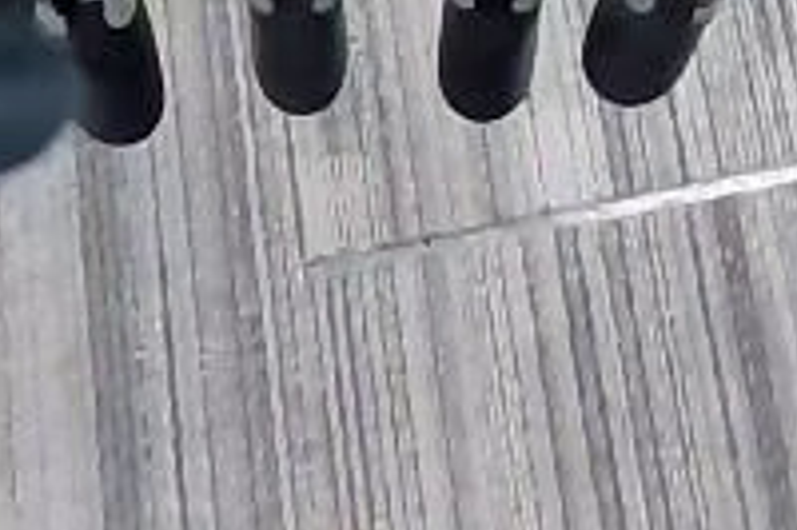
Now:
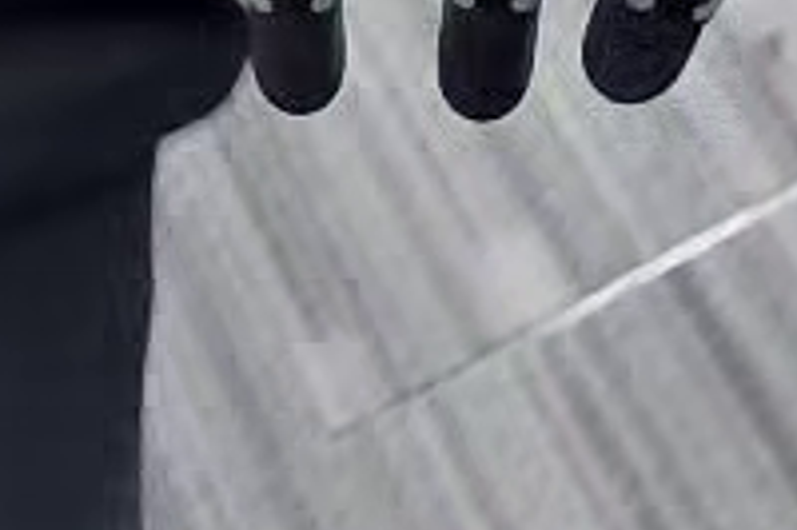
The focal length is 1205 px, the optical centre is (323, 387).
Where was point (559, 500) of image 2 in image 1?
[515, 401]
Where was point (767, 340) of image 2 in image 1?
[788, 304]
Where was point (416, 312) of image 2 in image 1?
[432, 159]
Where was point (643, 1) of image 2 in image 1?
on the gripper
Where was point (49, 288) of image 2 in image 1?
on the gripper
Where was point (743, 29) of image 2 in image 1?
out of view
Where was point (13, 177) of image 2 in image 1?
on the gripper
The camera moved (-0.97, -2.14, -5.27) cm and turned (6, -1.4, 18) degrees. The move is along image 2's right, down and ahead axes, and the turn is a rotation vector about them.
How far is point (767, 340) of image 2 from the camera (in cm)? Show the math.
Same point in image 1: (788, 304)
Lens distortion: small
Without the rotation = (788, 304) rotated by (-6, 1.4, -18) degrees = (789, 284)
Shift in y = 284 - 340 = -56 px
Pixels from centre = 284 - 387 = -103 px
Depth = (focal length × move down - pixels from centre × move ahead) / shift = (1205 × (-2.14) - (-103) × (-5.27)) / (-56) = (-2578.7 - 542.81) / (-56) = -3121.51 / (-56) = 55.7 cm
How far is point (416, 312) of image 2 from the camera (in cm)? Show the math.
Same point in image 1: (432, 159)
Lens distortion: small
Without the rotation = (432, 159) rotated by (-6, 1.4, -18) degrees = (404, 259)
Shift in y = 259 - 312 = -53 px
Pixels from centre = 259 - 387 = -128 px
Depth = (focal length × move down - pixels from centre × move ahead) / shift = (1205 × (-2.14) - (-128) × (-5.27)) / (-53) = (-2578.7 - 674.56) / (-53) = -3253.26 / (-53) = 61.4 cm
